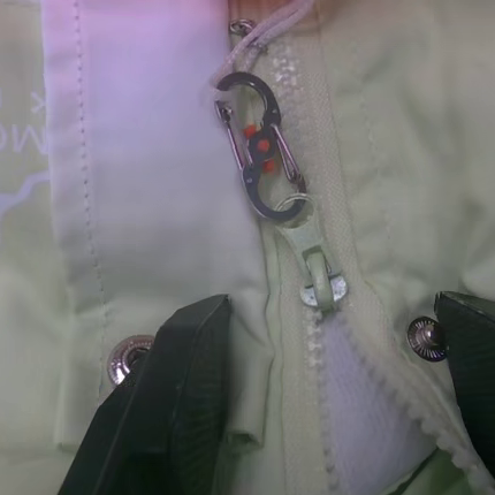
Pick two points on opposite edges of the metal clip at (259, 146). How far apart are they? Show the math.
True size ~ 1.2 cm
Edge pixels: (235, 156), (283, 138)
Size in pixels = sqrt((283 - 235)**2 + (156 - 138)**2) = 51 px
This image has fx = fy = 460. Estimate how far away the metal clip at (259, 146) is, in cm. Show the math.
Distance from the camera = focal length * true size / size in pixels = 460 * 1.2 / 51 = 10.8 cm
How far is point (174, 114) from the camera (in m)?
0.105
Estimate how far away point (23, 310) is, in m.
0.099
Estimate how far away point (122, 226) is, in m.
0.099
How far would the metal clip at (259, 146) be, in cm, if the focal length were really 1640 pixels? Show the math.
Distance from the camera = focal length * true size / size in pixels = 1640 * 1.2 / 51 = 38.6 cm
